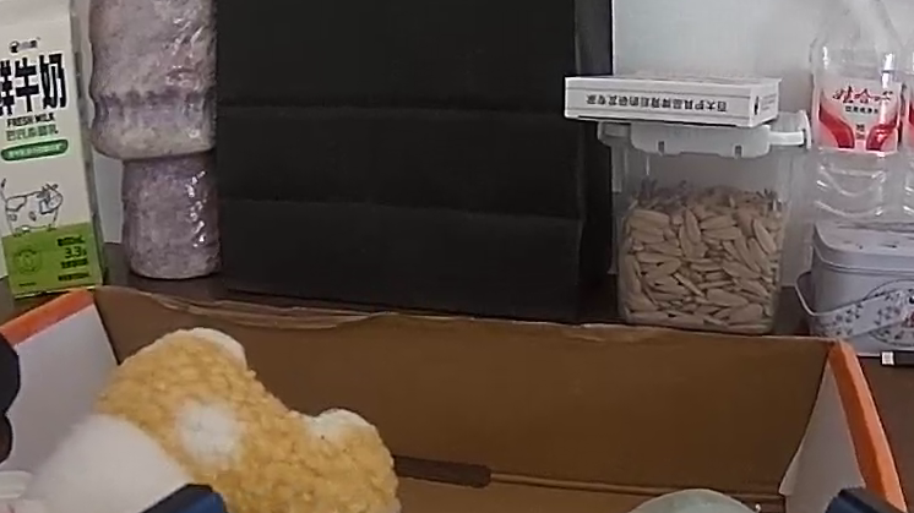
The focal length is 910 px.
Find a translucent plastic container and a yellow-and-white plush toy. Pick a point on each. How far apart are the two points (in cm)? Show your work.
Translucent plastic container: pixel (700, 194), depth ~ 52.0 cm
Yellow-and-white plush toy: pixel (183, 414), depth ~ 24.5 cm
Gap in the image plane ~ 21.6 cm
Depth gap = 52.0 - 24.5 = 27.5 cm
Straight-line distance = sqrt(gap in the image plane**2 + depth gap**2) = sqrt(21.6**2 + 27.5**2) = 35.0 cm
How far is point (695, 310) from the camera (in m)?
0.532
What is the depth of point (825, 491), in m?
0.281
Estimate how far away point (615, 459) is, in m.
0.354
